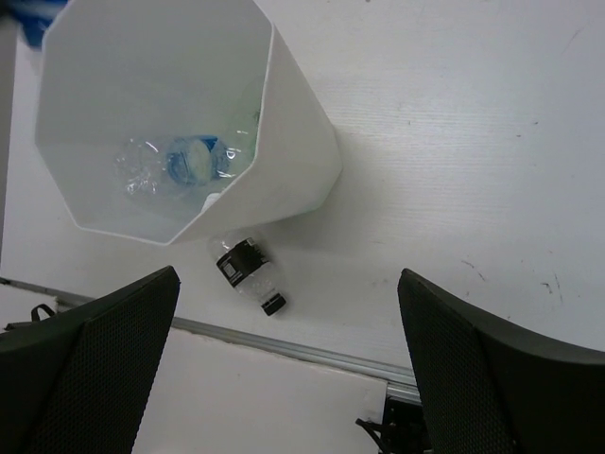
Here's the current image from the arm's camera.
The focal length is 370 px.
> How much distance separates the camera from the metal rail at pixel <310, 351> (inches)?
20.4 inches
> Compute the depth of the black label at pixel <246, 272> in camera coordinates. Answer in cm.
49.4 centimeters
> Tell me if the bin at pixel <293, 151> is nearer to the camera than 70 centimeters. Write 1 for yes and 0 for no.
1
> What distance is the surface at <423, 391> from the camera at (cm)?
11.9 centimeters
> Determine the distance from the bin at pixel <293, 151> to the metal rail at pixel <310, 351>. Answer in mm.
319 millimeters
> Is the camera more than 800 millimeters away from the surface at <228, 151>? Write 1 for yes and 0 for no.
0
